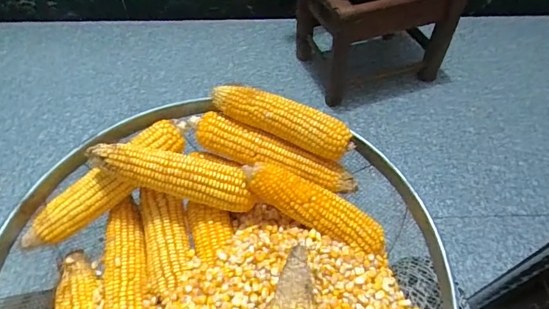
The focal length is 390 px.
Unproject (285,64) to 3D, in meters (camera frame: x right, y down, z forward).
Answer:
(0.034, -0.284, 1.226)

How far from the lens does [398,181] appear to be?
496 mm

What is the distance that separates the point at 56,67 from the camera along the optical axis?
3.918ft

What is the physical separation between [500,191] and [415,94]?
35.3 centimetres

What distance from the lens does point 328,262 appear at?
460 mm

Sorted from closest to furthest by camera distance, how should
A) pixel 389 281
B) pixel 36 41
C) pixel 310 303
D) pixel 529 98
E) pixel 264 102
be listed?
pixel 310 303, pixel 389 281, pixel 264 102, pixel 529 98, pixel 36 41

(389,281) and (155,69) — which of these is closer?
(389,281)

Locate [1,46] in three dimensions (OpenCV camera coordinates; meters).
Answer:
(-0.867, -0.343, 1.237)

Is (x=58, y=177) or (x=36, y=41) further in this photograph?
(x=36, y=41)

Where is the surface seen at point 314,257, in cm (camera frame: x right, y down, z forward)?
(4.7, 12.1, 45.8)

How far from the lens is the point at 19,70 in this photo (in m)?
1.183

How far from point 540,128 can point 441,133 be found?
0.270 m

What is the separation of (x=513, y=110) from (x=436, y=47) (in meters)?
0.276

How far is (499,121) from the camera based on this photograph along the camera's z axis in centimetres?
107.8

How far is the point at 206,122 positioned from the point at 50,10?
107.8cm

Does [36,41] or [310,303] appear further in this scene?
[36,41]

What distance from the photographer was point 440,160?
1007 mm

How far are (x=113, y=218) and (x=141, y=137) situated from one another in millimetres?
113

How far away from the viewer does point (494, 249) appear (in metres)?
0.868

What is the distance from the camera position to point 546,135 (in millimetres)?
1045

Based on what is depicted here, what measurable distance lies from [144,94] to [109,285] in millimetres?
776

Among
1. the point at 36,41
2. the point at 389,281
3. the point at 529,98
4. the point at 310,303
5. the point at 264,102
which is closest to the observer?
the point at 310,303

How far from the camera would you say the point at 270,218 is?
0.530m
